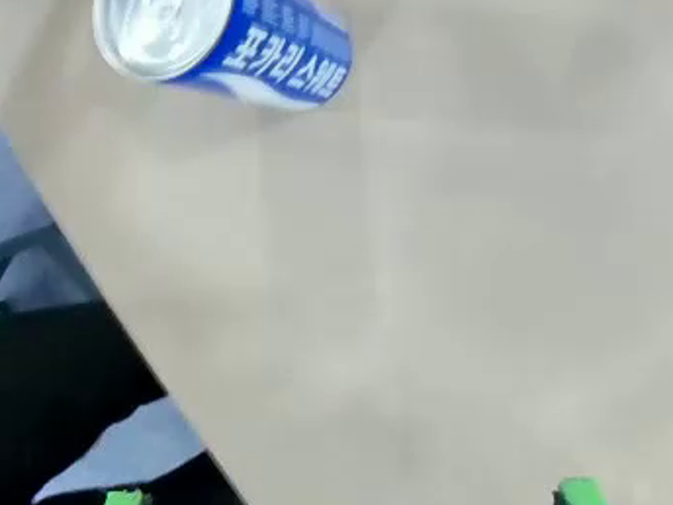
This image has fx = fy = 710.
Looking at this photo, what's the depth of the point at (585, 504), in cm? About 11.7 centimeters
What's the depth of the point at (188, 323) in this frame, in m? About 0.369 meters
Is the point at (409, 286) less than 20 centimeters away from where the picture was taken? No
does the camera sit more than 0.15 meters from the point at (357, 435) Yes
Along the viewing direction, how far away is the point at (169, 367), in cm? About 37.5 centimeters
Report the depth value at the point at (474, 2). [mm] About 310 millimeters
